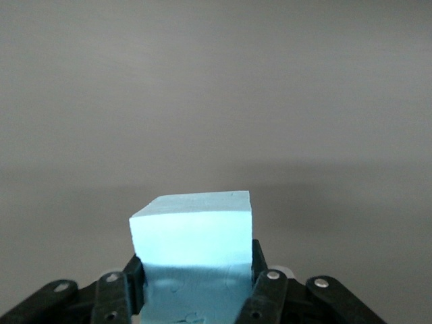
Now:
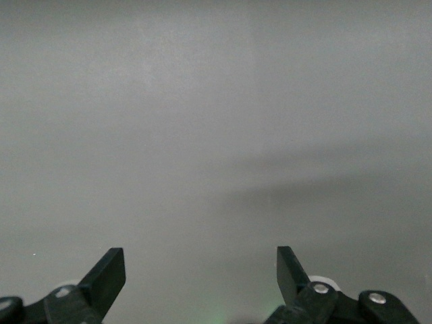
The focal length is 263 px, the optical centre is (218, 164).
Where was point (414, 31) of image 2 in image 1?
[343, 54]
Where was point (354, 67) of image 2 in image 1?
[255, 92]
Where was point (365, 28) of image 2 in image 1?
[275, 37]
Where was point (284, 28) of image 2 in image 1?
[157, 18]
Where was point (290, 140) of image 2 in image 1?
[158, 181]
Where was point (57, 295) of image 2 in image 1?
on the gripper
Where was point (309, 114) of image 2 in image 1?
[187, 149]
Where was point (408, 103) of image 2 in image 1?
[329, 154]
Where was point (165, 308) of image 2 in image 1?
out of view
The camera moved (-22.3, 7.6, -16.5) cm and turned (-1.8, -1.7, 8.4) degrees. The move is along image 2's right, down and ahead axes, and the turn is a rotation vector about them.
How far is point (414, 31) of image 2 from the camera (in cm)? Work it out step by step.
Same point in image 1: (343, 54)
Lens distortion: small
Corrected for the turn = (343, 54) rotated by (1.8, 1.7, -8.4) degrees = (336, 24)
Parallax in x = 336 - 414 = -78 px
Pixels from centre = 336 - 218 = 118 px
Depth = (focal length * move right - pixels from centre * move ahead) / parallax = (263 * (-22.3) - 118 * (-16.5)) / (-78) = (-5864.9 - (-1947)) / (-78) = -3917.9 / (-78) = 50.2 cm
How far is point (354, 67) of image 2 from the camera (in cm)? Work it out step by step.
Same point in image 1: (255, 92)
Lens distortion: small
Corrected for the turn = (255, 92) rotated by (1.8, 1.7, -8.4) degrees = (252, 77)
Parallax in x = 252 - 354 = -102 px
Pixels from centre = 252 - 218 = 34 px
Depth = (focal length * move right - pixels from centre * move ahead) / parallax = (263 * (-22.3) - 34 * (-16.5)) / (-102) = (-5864.9 - (-561)) / (-102) = -5303.9 / (-102) = 52.0 cm
